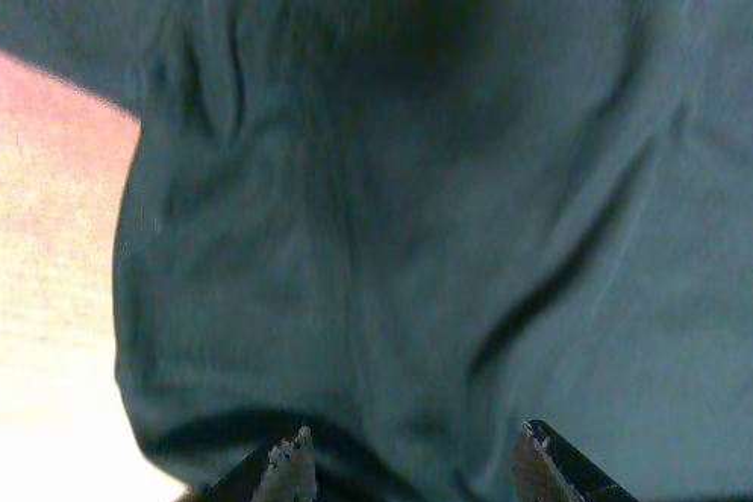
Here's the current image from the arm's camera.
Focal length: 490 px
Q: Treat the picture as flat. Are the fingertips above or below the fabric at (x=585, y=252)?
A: below
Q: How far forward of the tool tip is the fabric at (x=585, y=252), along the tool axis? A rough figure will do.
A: approximately 12 centimeters
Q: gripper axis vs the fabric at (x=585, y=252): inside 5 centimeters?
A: no
